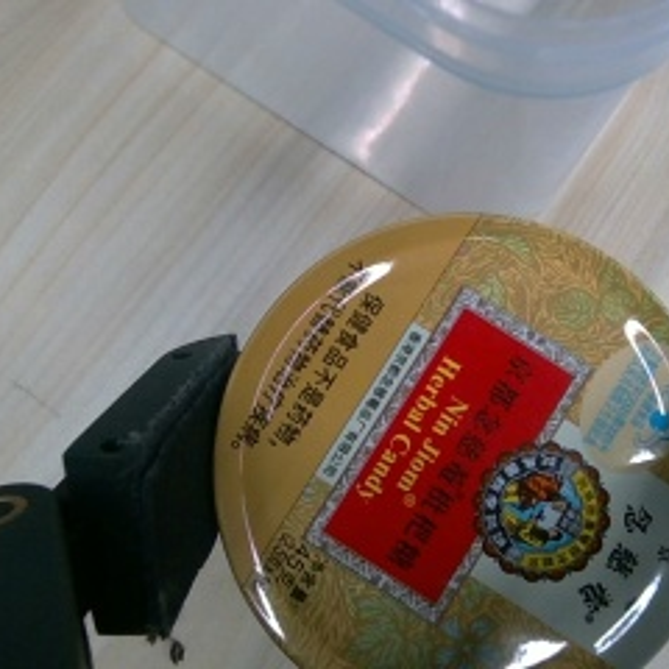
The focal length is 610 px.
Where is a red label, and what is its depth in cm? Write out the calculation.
Pixel: (489, 391)
Opposite edges: (379, 567), (520, 342)
Size in pixels = sqrt((520 - 379)^2 + (567 - 342)^2) = 266 px
True size ≈ 3.4 cm
Depth = focal length * true size / size in pixels = 610 * 3.4 / 266 = 7.8 cm
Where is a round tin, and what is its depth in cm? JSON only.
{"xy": [472, 452], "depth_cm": 7.9}
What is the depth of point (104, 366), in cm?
19.1
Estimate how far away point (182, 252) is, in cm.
19.8
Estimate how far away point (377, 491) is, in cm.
7.9
